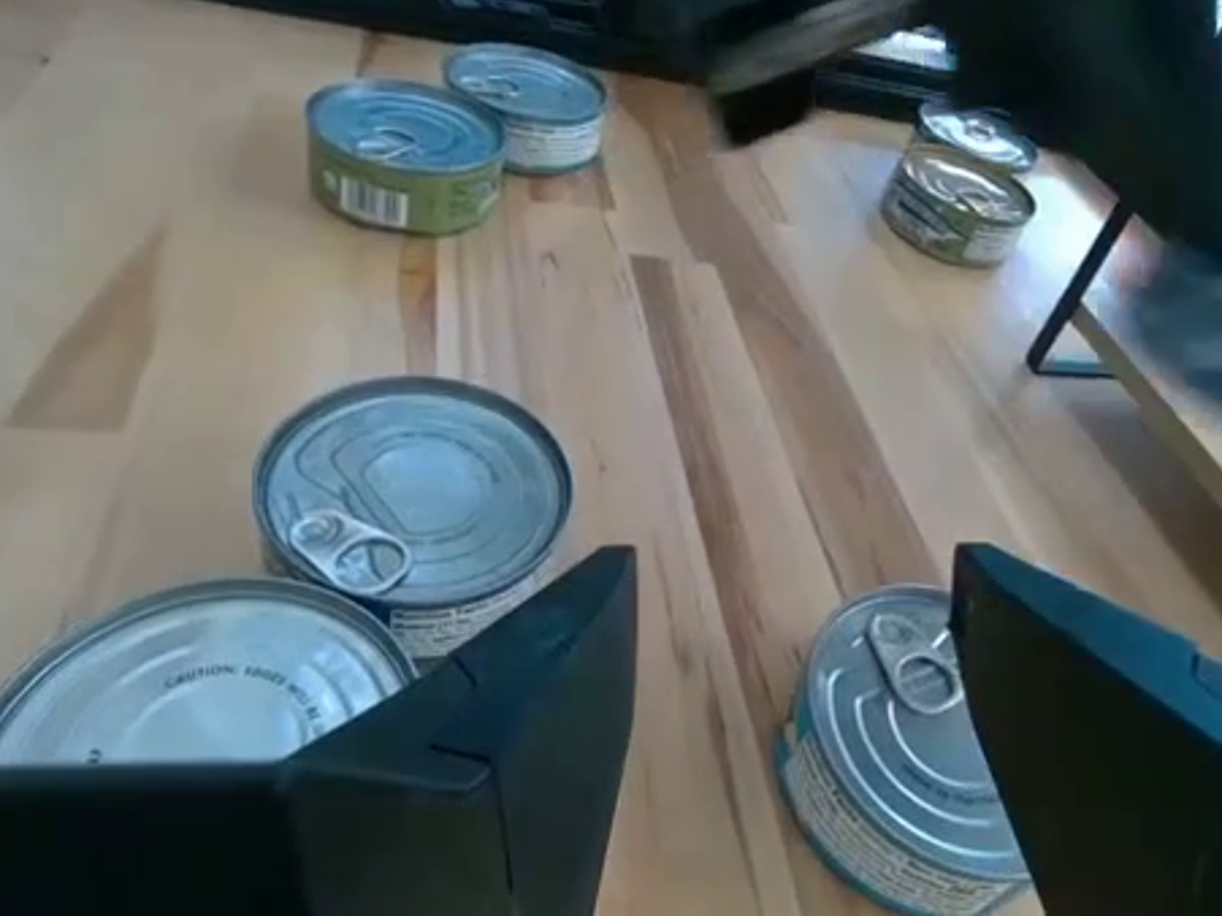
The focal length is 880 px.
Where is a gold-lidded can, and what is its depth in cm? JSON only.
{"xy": [957, 207], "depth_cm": 49.5}
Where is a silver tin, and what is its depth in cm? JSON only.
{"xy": [548, 98], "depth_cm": 45.3}
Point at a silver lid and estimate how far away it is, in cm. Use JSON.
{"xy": [234, 662], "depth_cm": 19.9}
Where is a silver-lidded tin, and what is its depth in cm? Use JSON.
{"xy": [415, 483], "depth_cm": 25.0}
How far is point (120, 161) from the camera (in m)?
0.371
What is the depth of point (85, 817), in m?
0.034
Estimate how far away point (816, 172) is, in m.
0.555
